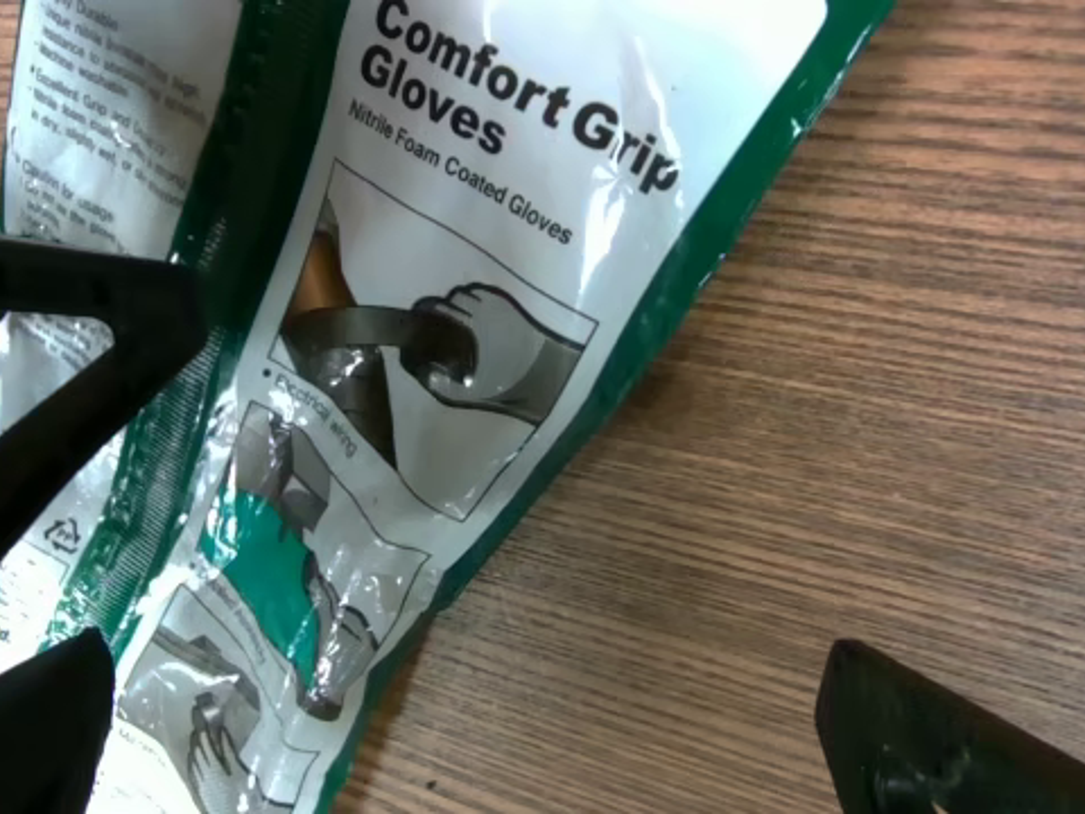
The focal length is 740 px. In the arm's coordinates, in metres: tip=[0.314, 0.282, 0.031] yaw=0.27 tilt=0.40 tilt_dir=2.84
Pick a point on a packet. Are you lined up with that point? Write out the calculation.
Packet: pixel (530, 166)
Spot straight below the gripper: (544, 551)
Gap right in the picture: about 0.001 m
Gap up in the picture: about 0.064 m
Picture right, in the arm's axes = (cos(yaw), sin(yaw)) = (cos(0.27), sin(0.27)) = (0.964, 0.267)
Picture up, in the arm's axes = (-sin(yaw), cos(yaw)) = (-0.267, 0.964)
Move = gap right * picture right + gap up * picture up = 0.001 * (0.964, 0.267) + 0.064 * (-0.267, 0.964) = (-0.016, 0.062) m
New position = tip + move = (0.314, 0.282) + (-0.016, 0.062) = (0.298, 0.344) m
Length of the move = sqrt((-0.016)^2 + 0.062^2) = 0.064 m
Lined up (within 0.02 m)? 0.064 >= 0.02, so no
